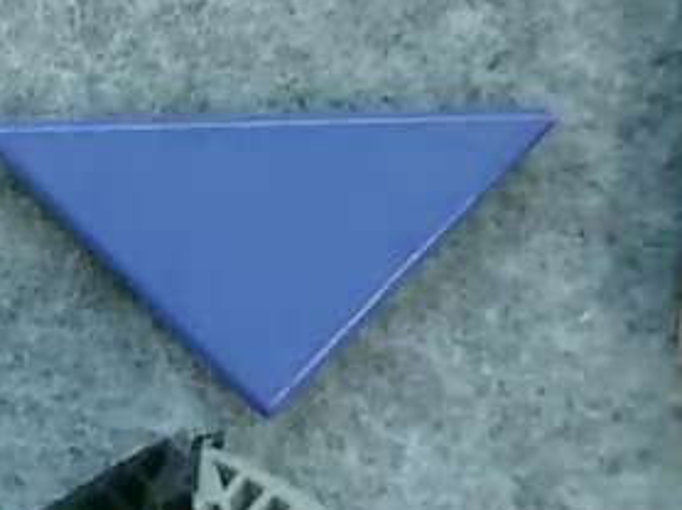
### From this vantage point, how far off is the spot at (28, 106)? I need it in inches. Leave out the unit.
5.0

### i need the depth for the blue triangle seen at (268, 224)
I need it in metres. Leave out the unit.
0.120

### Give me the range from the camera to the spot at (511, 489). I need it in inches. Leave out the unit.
5.0

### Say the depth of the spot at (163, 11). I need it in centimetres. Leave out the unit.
12.8

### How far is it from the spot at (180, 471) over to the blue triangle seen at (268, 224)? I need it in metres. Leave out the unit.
0.029

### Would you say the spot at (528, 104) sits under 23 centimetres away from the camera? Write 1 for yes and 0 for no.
1

